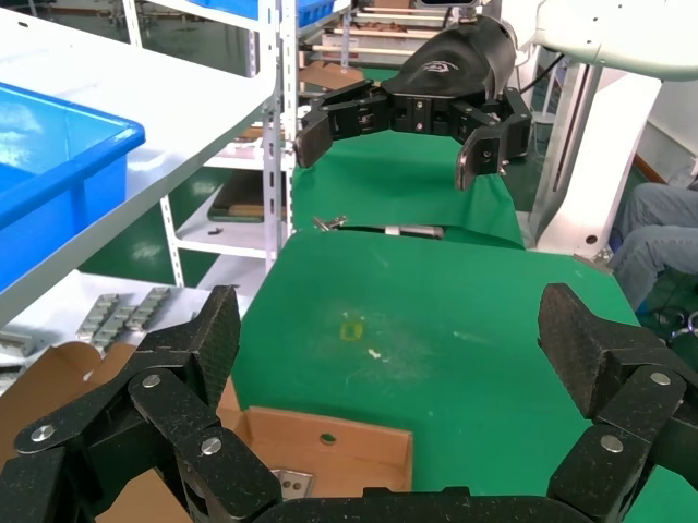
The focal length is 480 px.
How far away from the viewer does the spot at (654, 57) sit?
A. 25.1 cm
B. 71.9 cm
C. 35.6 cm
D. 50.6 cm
D
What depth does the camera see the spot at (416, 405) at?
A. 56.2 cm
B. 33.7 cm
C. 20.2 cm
A
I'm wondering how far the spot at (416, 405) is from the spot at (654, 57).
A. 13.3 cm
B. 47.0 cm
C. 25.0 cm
B
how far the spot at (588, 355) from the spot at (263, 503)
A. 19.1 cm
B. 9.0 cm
B
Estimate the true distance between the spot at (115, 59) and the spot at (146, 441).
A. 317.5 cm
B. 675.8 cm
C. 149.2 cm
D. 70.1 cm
D
